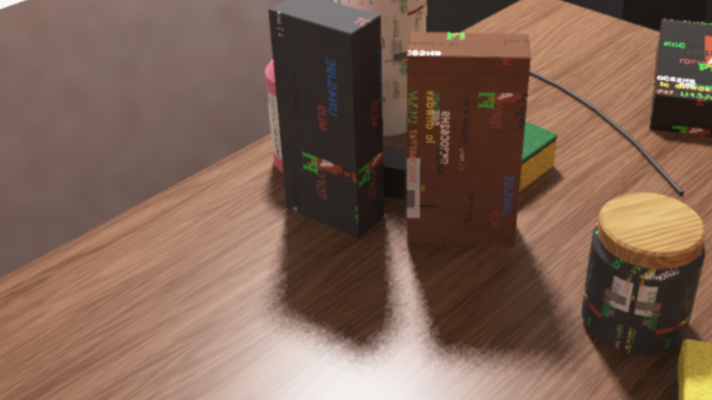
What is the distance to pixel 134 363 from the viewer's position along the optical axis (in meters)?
0.67

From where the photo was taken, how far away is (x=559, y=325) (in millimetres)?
689

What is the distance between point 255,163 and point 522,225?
26.0cm

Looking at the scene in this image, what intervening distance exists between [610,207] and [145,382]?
0.35 meters

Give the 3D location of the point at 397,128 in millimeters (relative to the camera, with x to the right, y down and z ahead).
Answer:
(41, -71, 903)

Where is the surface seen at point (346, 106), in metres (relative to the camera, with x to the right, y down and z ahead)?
(-0.007, -0.072, 0.703)

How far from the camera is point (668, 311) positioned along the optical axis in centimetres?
63.1

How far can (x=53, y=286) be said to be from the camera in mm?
742

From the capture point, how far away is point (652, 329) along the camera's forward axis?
64.0 centimetres

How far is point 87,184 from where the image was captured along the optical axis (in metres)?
1.06

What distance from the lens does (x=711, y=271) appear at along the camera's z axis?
73.1 cm

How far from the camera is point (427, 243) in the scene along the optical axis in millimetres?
769
